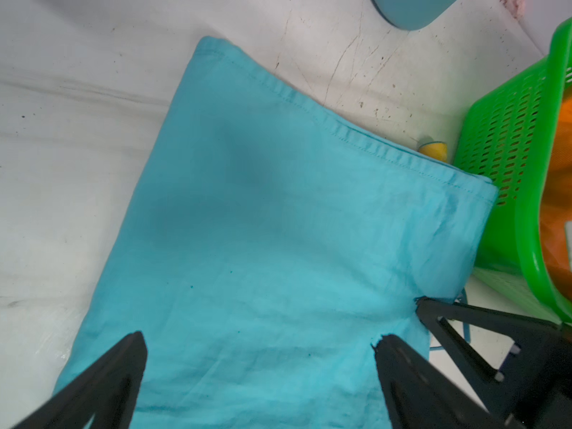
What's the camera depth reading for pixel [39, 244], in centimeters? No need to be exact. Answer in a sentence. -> Relative to the camera, pixel [39, 244] sits at a depth of 14 centimetres.
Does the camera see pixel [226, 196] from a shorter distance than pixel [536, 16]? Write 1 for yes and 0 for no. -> 1
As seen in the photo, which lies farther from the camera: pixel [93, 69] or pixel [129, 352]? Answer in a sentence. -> Of pixel [93, 69] and pixel [129, 352], the one farther from the camera is pixel [93, 69].
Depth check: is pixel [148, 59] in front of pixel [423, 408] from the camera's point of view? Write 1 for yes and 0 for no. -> 0
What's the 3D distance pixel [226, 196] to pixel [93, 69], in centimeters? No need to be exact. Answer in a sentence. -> The distance separating pixel [226, 196] and pixel [93, 69] is roughly 13 centimetres.
